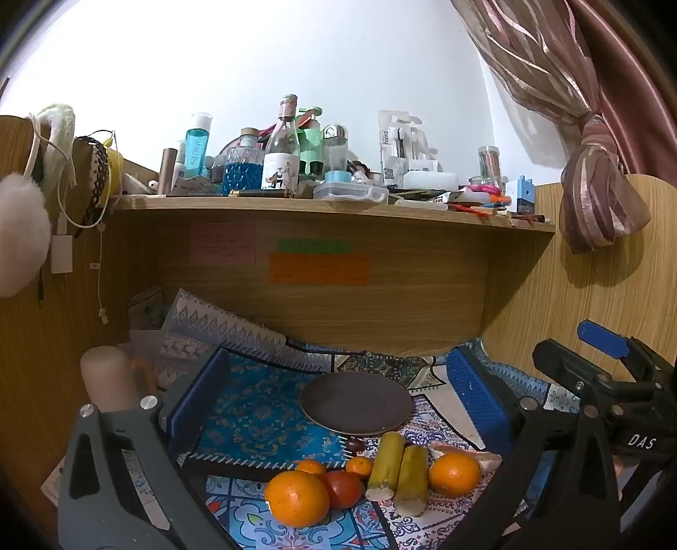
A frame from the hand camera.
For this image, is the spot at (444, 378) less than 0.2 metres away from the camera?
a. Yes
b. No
b.
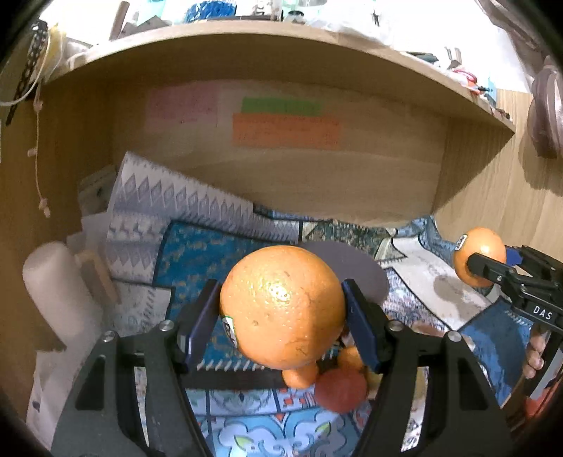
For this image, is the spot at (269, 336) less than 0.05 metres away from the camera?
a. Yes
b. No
b.
